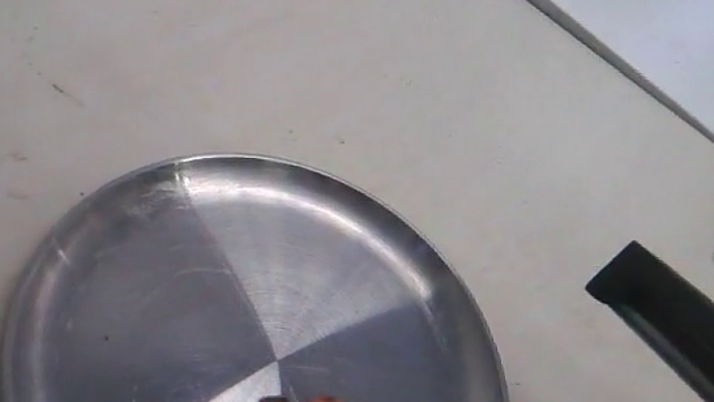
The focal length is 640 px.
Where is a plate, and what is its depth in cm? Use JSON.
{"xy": [210, 285], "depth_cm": 34.9}
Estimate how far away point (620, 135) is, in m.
0.568
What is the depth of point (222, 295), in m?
0.348
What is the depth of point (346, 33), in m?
0.517
